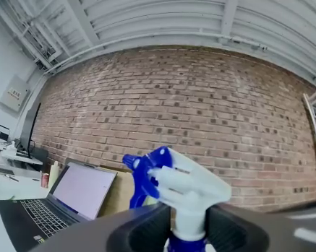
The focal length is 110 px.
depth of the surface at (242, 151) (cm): 55
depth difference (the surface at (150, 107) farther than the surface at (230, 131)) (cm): 22
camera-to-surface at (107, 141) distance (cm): 80
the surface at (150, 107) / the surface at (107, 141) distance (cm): 40
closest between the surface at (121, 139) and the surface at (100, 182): surface at (100, 182)
